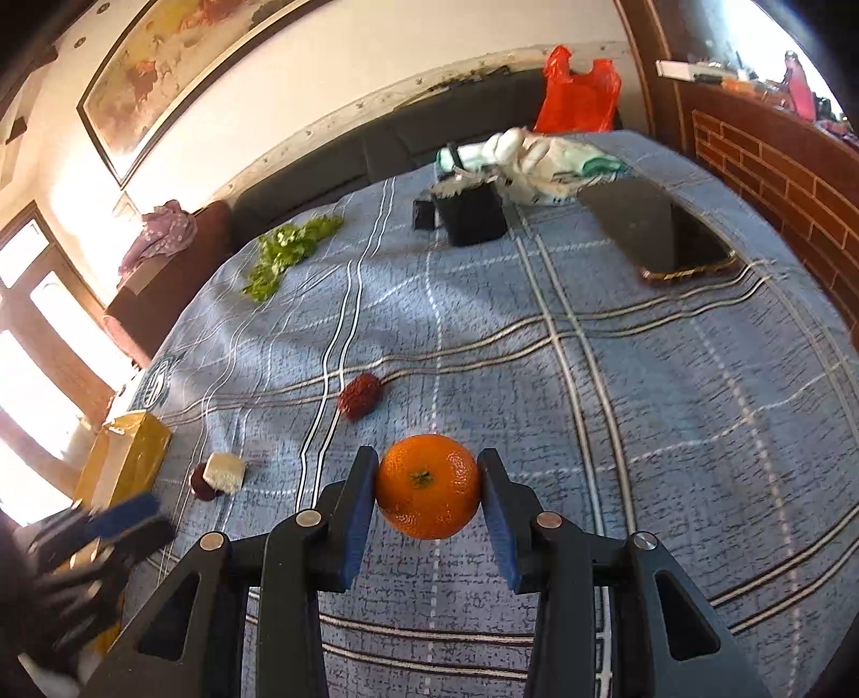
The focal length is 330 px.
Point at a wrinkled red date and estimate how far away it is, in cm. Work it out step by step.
Position in the image: (356, 401)
Edges: (343, 414), (378, 379)
Span in pixels = √((378 − 343)² + (414 − 379)²) = 49 px
Physical span ≈ 3.0 cm
Depth = focal length × physical span / span in pixels = 330 × 3.0 / 49 = 20.2 cm
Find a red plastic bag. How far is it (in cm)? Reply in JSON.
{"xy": [574, 105], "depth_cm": 66.3}
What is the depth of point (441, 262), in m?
0.240
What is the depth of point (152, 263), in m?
1.059
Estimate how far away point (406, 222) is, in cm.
36.2
